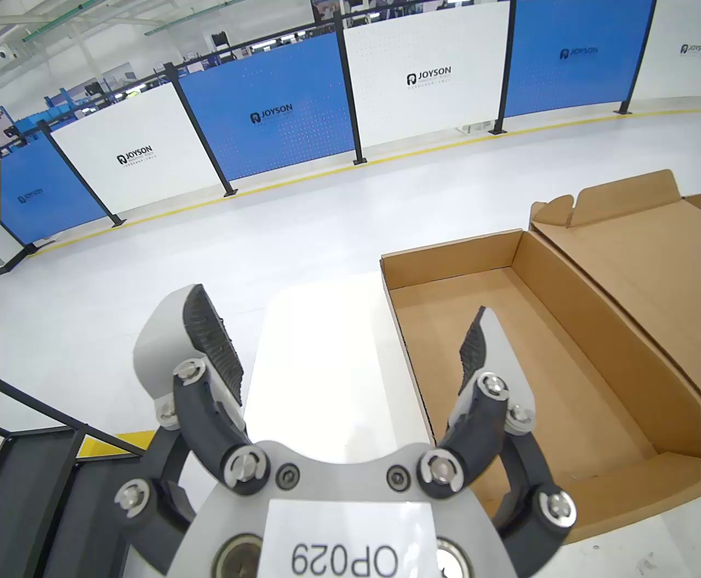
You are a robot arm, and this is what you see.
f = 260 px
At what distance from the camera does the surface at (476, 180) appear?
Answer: The surface at (476, 180) sits about 2.020m away.
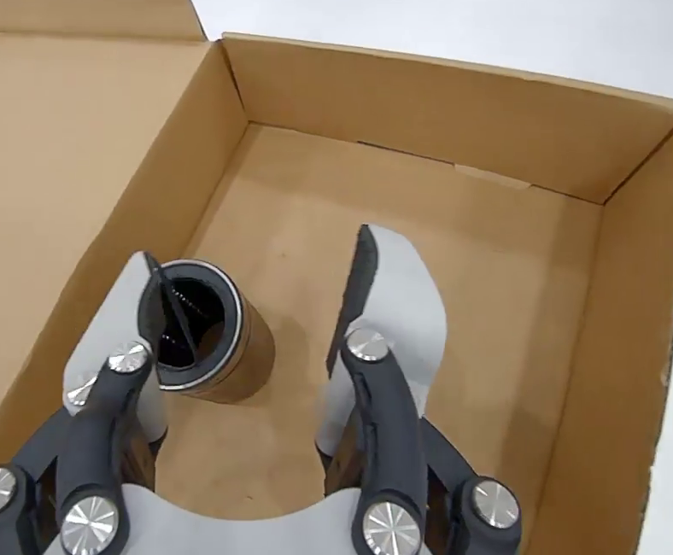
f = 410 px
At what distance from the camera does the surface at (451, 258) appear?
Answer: The surface at (451, 258) sits about 0.221m away.
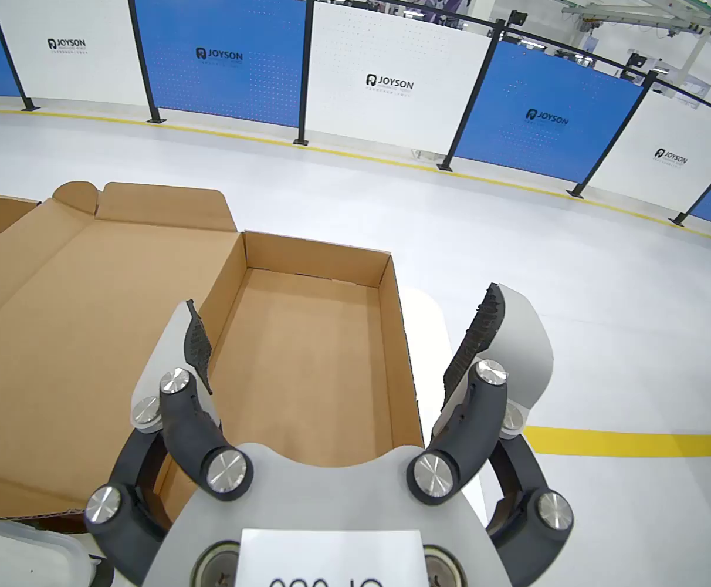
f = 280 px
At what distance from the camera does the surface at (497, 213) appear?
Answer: The surface at (497, 213) sits about 2.307m away.
